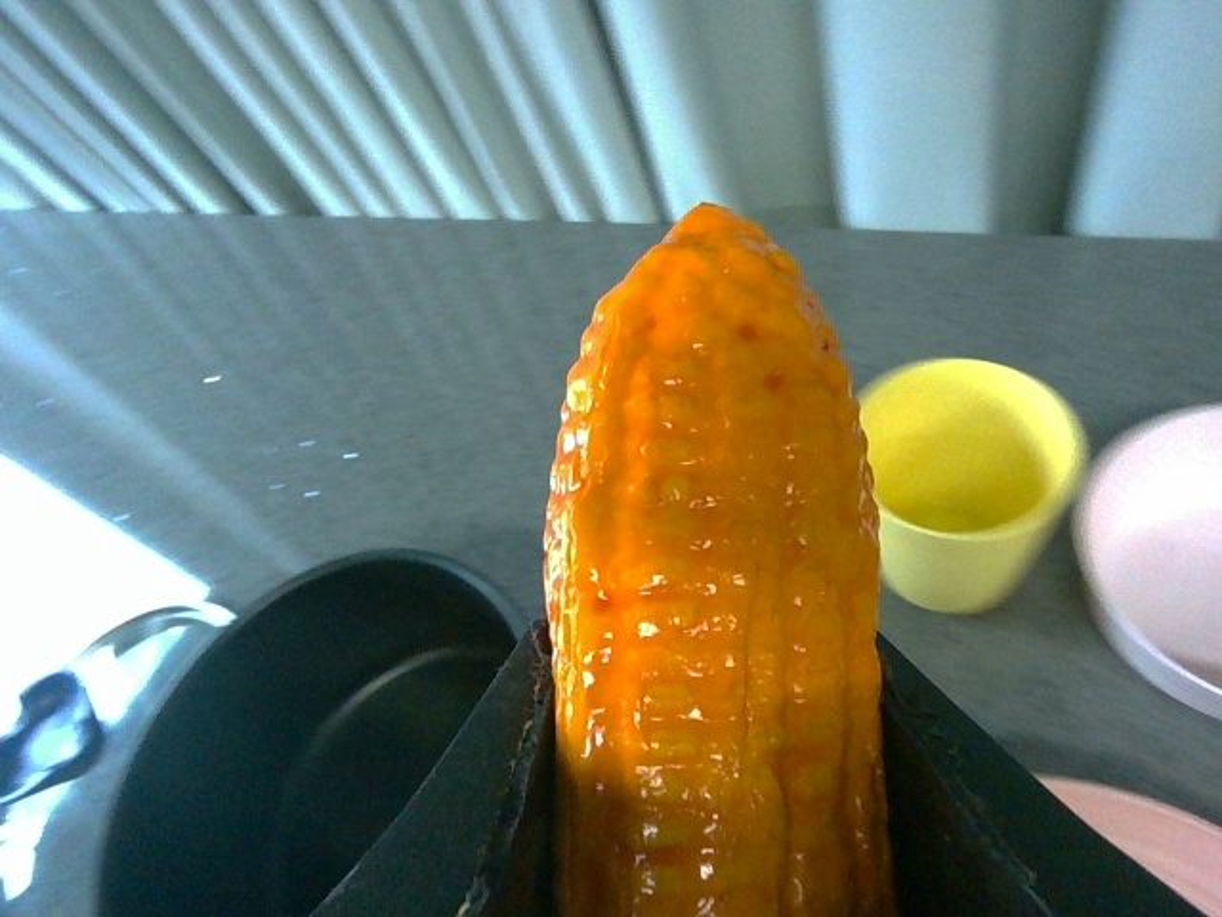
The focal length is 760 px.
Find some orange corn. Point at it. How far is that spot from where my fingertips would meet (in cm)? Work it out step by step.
Where the fingertips would meet: pixel (671, 638), depth ≈ 10.0 cm
Orange corn: pixel (718, 554), depth ≈ 7.5 cm
Forward = object depth − fingertip depth = 7.5 − 10.0 = -2.5 cm
Right of the fingertips ≈ 0.3 cm
Down from the fingertips ≈ -1.4 cm
Total distance = √(forward² + right² + down²) = √((-2.5)² + 0.3² + (-1.4)²) = 2.9 cm
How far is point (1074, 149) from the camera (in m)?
0.40
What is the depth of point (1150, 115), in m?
0.35
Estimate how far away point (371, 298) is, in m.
0.56
